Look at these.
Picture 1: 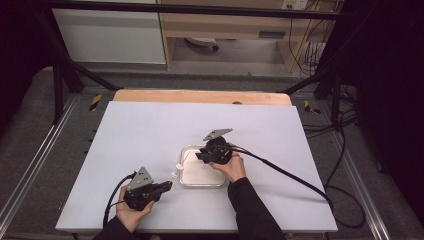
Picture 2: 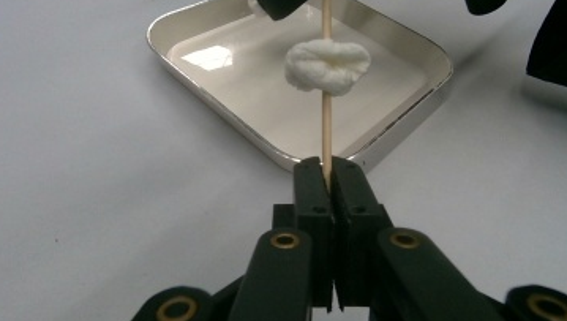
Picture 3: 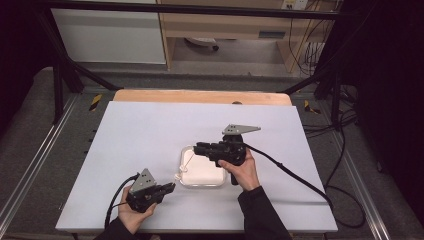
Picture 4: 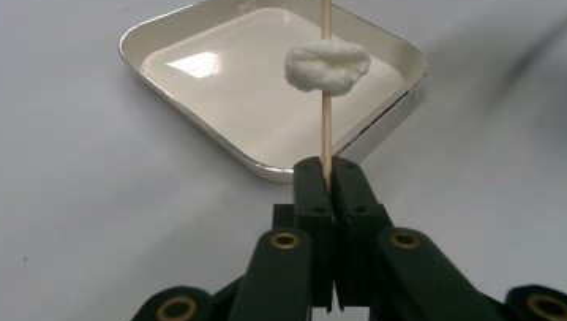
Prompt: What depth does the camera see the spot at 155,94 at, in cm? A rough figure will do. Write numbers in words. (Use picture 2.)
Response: twenty centimetres

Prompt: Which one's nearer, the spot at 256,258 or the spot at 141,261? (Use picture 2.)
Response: the spot at 256,258

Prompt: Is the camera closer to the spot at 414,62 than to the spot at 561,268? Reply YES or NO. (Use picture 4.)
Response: NO

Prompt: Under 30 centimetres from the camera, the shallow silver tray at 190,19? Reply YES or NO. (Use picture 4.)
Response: YES

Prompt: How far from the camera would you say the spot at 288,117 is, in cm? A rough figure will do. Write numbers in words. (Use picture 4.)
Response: twenty centimetres

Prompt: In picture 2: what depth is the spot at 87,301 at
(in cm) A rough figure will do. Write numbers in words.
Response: twelve centimetres

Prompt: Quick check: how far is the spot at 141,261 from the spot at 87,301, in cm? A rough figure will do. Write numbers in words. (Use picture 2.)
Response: two centimetres

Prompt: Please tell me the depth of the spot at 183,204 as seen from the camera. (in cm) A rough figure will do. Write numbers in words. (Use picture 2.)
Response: fifteen centimetres

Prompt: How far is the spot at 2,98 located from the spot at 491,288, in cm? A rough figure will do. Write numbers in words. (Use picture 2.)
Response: twenty-five centimetres

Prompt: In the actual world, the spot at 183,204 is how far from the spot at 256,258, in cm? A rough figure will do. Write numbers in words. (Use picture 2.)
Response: ten centimetres

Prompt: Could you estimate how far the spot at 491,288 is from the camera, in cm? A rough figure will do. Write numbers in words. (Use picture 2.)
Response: fourteen centimetres

